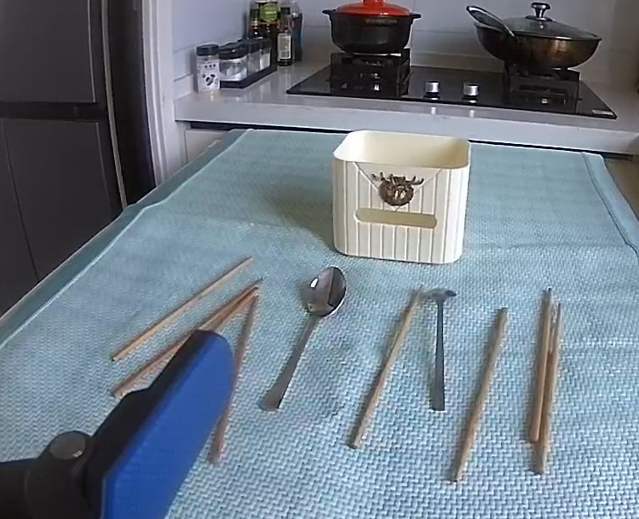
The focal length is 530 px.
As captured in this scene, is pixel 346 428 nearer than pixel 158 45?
Yes

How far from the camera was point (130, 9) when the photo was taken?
1.013m

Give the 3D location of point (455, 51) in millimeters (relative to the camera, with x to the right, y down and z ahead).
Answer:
(401, -632, 1466)

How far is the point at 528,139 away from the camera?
3.185ft

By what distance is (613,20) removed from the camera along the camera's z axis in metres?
1.263

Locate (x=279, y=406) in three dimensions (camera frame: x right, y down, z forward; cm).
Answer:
(-3.9, 12.8, 44.6)

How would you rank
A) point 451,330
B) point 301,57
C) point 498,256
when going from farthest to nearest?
point 301,57 > point 498,256 > point 451,330

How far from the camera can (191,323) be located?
1.812 feet

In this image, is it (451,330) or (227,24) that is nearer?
(451,330)

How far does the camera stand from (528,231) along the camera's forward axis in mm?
696

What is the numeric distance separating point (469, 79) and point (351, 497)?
119.5 centimetres

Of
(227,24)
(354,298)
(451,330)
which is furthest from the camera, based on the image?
(227,24)

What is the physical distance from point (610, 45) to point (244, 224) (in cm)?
126.6

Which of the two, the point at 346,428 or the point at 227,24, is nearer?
the point at 346,428

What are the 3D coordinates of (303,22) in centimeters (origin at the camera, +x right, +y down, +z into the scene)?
(-7.5, -73.9, 154.6)

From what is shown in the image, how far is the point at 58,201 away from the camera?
1.355 meters

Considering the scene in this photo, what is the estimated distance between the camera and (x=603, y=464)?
35.1cm

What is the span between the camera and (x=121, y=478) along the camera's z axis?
80 mm

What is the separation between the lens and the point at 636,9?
4.016 feet

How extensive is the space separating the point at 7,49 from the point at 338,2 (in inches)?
40.30

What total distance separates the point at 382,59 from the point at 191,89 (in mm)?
488

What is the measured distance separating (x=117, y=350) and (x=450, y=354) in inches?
13.22

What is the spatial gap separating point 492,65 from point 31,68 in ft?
4.426
